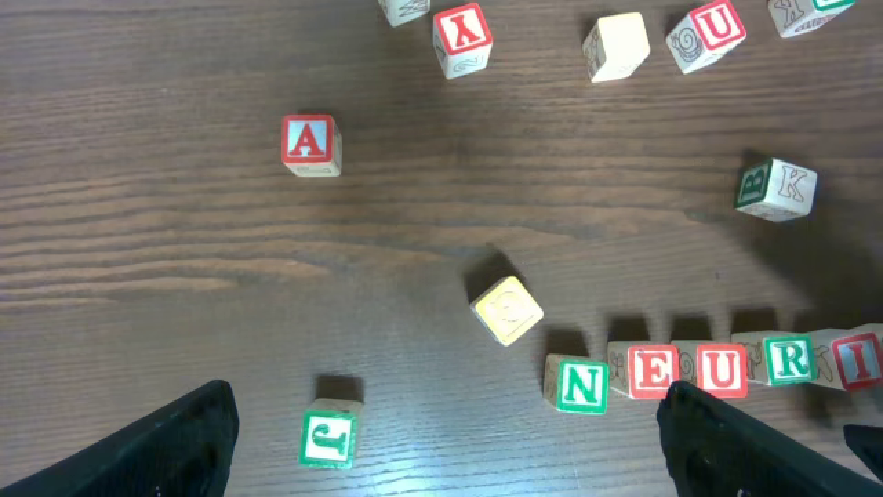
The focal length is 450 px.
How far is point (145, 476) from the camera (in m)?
0.07
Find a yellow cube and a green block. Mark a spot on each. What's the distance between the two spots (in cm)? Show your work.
Yellow cube: at (507, 309), depth ~ 26.1 cm
Green block: at (789, 352), depth ~ 25.9 cm
Difference in the image plane ~ 16.7 cm
Depth difference = 26.1 - 25.9 = 0.2 cm
Total distance = sqrt(difference in the image plane**2 + depth difference**2) = sqrt(16.7**2 + 0.2**2) = 16.7 cm
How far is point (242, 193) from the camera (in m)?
0.29
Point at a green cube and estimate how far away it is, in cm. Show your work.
Position in the image: (329, 434)
Edge pixels: (303, 429), (356, 437)
Apparent size = sqrt((356 - 303)**2 + (437 - 429)**2) = 54 px
Physical size ~ 3.0 cm
Distance = focal length * physical size / apparent size = 450 * 3.0 / 54 = 25.0 cm
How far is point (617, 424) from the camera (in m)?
0.29
